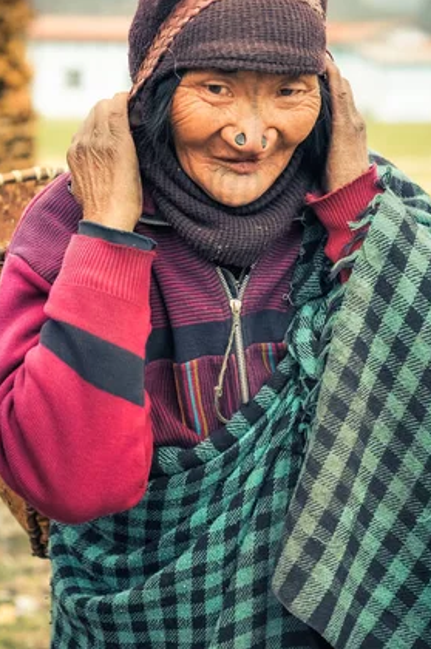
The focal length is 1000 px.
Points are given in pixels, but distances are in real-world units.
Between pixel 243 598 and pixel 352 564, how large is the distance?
0.19 m

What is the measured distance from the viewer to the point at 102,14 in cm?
7766

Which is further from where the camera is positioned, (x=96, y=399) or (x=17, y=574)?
(x=17, y=574)

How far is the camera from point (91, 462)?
156 cm

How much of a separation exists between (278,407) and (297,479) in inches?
4.9

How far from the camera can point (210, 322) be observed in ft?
5.69

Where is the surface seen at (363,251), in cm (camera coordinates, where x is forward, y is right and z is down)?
(163, 24, -12)

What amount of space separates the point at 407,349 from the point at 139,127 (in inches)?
23.1

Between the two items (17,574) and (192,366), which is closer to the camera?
(192,366)

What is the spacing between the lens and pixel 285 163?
1757 mm

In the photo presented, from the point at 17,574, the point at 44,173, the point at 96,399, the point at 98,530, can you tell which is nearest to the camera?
the point at 96,399

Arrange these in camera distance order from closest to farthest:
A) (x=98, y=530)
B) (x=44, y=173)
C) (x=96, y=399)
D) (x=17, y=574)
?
(x=96, y=399) < (x=98, y=530) < (x=44, y=173) < (x=17, y=574)

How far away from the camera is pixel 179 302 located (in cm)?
172

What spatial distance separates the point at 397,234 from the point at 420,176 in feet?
51.3

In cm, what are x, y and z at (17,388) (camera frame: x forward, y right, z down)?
(157, -31, 10)

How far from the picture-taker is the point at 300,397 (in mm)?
1690

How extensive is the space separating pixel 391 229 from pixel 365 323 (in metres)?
0.16

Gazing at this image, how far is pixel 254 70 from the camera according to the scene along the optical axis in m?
1.59

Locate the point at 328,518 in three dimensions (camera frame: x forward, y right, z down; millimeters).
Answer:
(1621, 181, 310)

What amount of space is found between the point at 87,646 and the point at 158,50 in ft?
3.59

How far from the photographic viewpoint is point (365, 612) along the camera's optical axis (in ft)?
5.51

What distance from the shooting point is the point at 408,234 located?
5.41ft

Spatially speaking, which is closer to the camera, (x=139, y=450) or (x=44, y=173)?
(x=139, y=450)
